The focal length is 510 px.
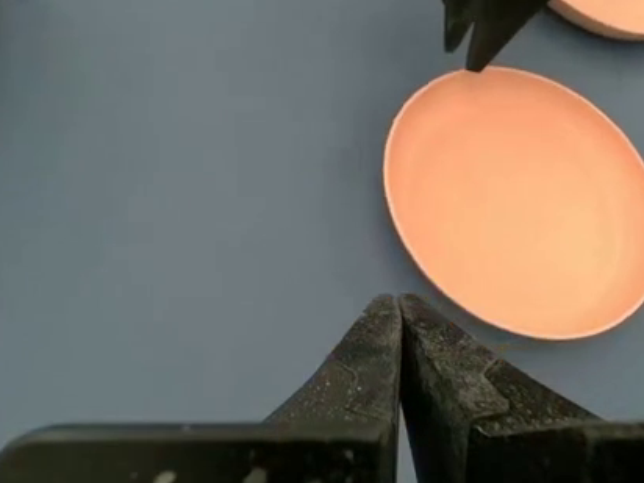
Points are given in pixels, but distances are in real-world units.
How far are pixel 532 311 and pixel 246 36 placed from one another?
26.5 centimetres

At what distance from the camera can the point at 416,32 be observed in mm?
383

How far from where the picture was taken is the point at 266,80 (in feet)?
1.134

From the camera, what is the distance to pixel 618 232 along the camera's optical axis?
329mm

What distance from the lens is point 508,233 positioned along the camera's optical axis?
1.054ft

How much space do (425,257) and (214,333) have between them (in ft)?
0.409

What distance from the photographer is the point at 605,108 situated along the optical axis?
1.252ft

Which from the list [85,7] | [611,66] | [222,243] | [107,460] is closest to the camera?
[107,460]

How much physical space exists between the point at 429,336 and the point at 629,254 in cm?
30.0

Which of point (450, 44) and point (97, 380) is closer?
point (97, 380)

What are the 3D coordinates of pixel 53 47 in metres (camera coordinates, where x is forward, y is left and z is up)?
(0.333, 0.172, 0.125)

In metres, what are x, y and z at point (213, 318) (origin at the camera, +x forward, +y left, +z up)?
(0.280, 0.058, -0.041)

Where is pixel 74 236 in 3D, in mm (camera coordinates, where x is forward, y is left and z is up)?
(287, 136, 3)

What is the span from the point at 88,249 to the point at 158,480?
27.5cm

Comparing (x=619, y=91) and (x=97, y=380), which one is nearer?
(x=97, y=380)

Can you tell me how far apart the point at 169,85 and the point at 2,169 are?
4.28 inches

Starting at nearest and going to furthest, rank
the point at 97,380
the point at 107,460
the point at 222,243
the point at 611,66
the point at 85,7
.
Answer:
the point at 107,460, the point at 97,380, the point at 222,243, the point at 85,7, the point at 611,66

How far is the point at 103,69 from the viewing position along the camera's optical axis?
332 millimetres

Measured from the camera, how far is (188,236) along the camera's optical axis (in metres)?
0.296

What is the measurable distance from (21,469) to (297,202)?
28.0 centimetres

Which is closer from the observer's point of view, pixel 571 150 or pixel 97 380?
pixel 97 380

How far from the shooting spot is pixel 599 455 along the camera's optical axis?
34 millimetres

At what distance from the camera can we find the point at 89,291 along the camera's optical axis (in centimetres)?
27.7
